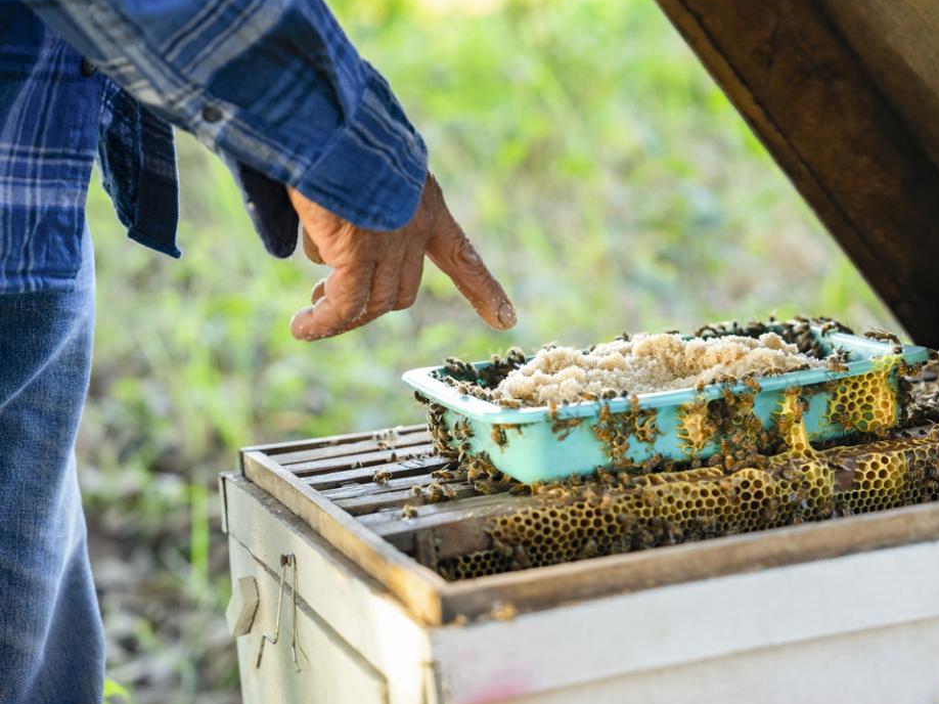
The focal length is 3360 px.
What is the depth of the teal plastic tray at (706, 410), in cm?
186.7
